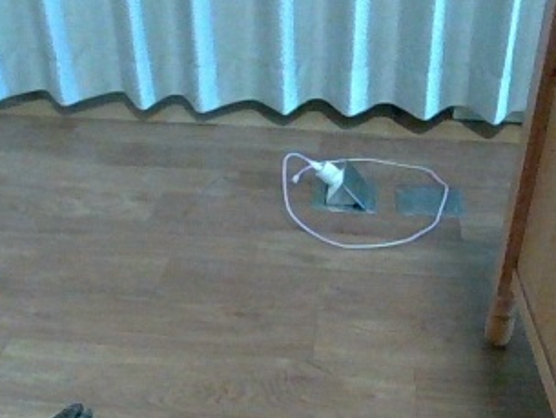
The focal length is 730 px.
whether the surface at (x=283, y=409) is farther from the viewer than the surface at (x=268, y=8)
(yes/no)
No.

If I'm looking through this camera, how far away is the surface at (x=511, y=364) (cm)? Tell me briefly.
Estimated at 93.8 centimeters.

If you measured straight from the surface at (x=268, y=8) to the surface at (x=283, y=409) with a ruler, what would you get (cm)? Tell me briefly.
roughly 95.4 centimeters

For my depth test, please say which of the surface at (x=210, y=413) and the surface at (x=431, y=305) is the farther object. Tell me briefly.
Farther: the surface at (x=431, y=305)

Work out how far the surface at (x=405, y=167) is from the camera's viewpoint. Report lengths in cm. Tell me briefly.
149.6 centimeters, roughly.

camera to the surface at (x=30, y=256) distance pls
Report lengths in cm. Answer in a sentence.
The camera is 117.0 centimeters from the surface at (x=30, y=256).

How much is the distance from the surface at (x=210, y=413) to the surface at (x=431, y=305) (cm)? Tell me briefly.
About 38.0 centimeters apart.

